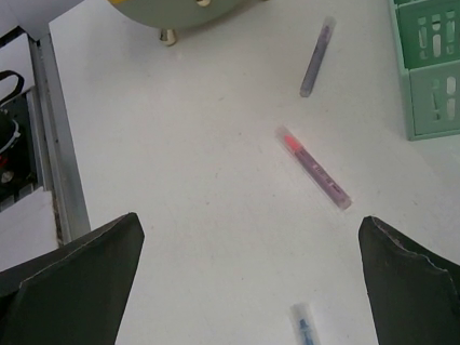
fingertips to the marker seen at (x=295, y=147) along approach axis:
21.4 cm
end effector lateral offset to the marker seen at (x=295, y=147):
3.2 cm to the right
